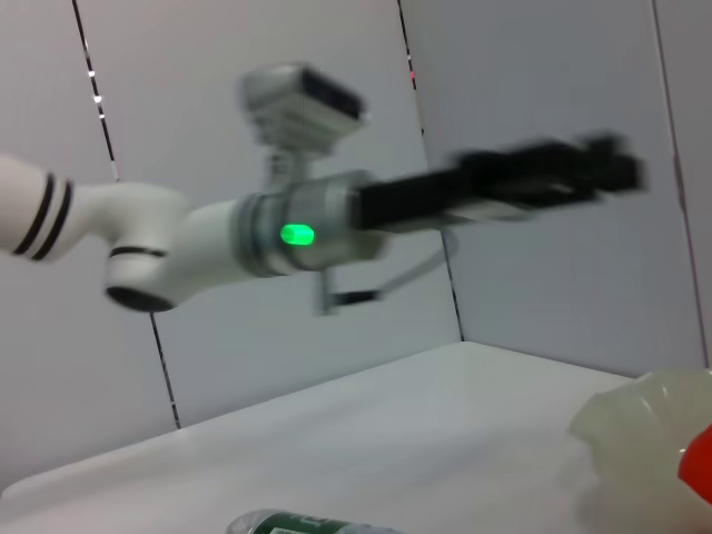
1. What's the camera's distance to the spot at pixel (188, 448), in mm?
The distance from the camera to the spot at pixel (188, 448) is 732mm.
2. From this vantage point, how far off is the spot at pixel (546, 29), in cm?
The distance from the camera to the spot at pixel (546, 29) is 66.4cm.
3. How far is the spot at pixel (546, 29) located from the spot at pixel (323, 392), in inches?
Going straight from the spot at pixel (546, 29) to the spot at pixel (323, 392) covers 19.2in.
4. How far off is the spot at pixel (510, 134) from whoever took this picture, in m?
Looking through the camera, the spot at pixel (510, 134) is about 0.754m away.
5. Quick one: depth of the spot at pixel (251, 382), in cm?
The estimated depth of the spot at pixel (251, 382) from the camera is 86.0cm.
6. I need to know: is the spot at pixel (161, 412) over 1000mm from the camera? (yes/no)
no
